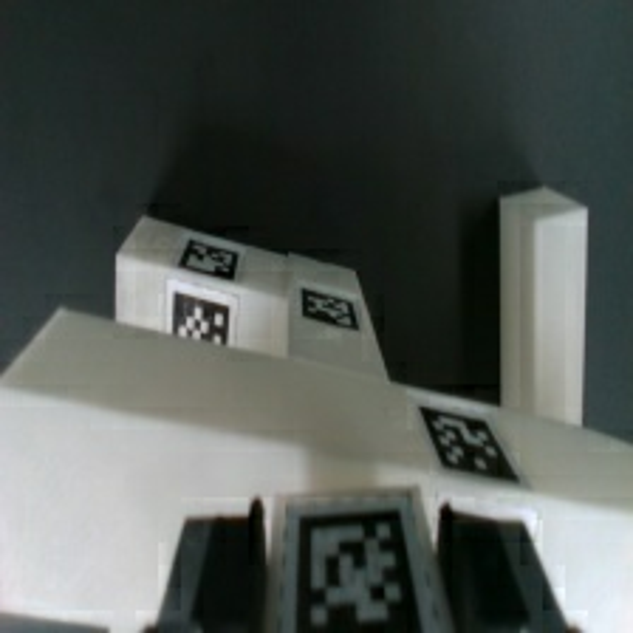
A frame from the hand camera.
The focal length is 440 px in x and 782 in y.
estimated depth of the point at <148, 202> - 18.5 cm
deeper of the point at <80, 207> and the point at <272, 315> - The point at <80, 207>
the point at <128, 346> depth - 11.3 cm
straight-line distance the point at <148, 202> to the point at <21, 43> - 5.6 cm
